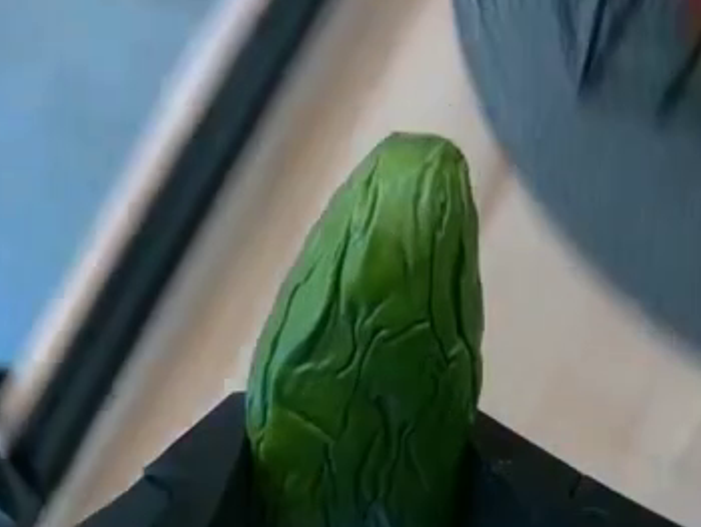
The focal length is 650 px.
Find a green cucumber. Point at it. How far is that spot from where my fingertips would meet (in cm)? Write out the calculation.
Where the fingertips would meet: at (352, 426), depth ≈ 11.0 cm
Green cucumber: at (371, 387), depth ≈ 7.7 cm
Ahead = object depth - fingertip depth = 7.7 - 11.0 = -3.3 cm
Right of the fingertips ≈ -0.1 cm
Down from the fingertips ≈ -1.0 cm
Distance = √(ahead² + right² + down²) = √((-3.3)² + (-0.1)² + (-1.0)²) = 3.4 cm
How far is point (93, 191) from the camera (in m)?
1.308
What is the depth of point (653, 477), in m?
0.198
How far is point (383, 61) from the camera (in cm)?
24.2
